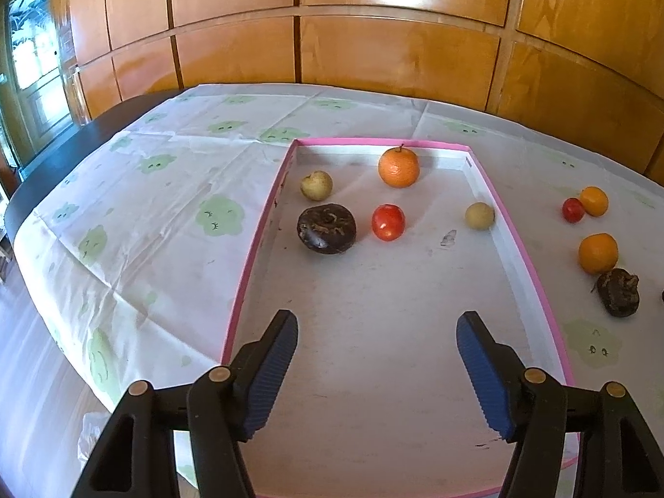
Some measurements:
Give the 3D distance separating the pale pear-like fruit @ [316, 184] and the tomato @ [388, 222]. Measure in centimetres. Tell me briefly.
Roughly 7.2 centimeters.
How wide does the tomato measure (centimetres)? Tell me briefly.
Just about 2.6 centimeters.
Any idea how far the dark wrinkled fruit @ [326, 229] is from the pink-rimmed tray @ [395, 318] (centimetres)? Tell me briefly.
My estimate is 7.4 centimeters.
